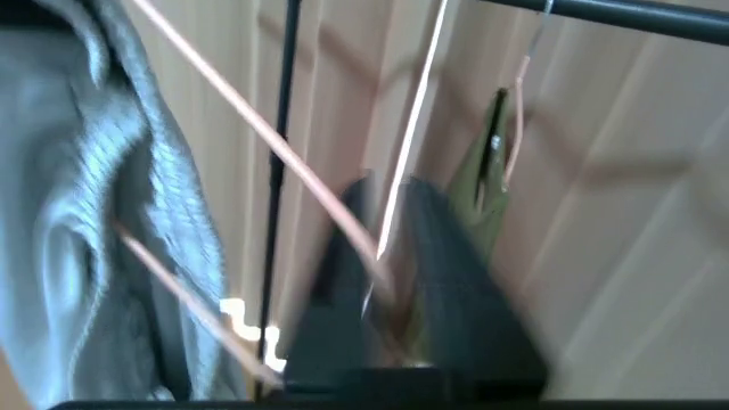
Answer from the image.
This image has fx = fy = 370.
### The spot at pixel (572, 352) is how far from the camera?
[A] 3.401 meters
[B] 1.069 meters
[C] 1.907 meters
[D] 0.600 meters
[D]

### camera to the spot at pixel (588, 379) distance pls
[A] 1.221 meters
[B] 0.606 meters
[B]

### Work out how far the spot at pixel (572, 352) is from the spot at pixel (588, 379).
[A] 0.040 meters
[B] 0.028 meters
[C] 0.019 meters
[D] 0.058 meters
[D]

